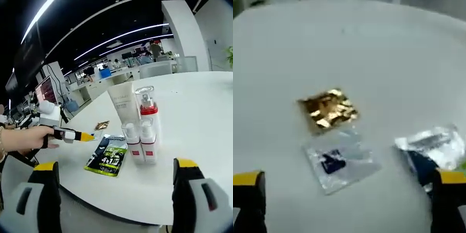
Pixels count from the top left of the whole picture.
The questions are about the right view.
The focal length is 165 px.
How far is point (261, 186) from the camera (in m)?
0.083
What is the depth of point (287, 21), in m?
0.475
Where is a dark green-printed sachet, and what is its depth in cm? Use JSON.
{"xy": [444, 152], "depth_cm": 16.6}
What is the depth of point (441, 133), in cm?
18.8
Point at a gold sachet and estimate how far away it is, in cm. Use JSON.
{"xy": [327, 109], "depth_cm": 21.0}
